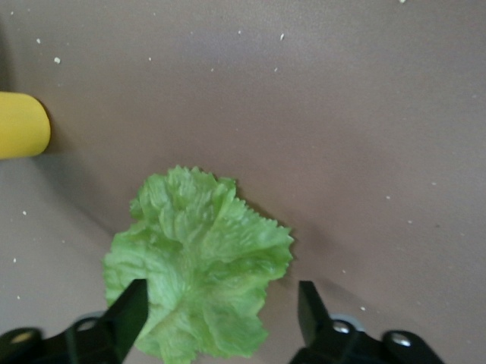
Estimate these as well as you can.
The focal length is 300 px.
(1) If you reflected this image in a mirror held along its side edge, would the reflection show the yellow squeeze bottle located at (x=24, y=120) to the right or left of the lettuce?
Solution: right
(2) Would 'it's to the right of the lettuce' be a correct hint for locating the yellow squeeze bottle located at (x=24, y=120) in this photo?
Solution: no
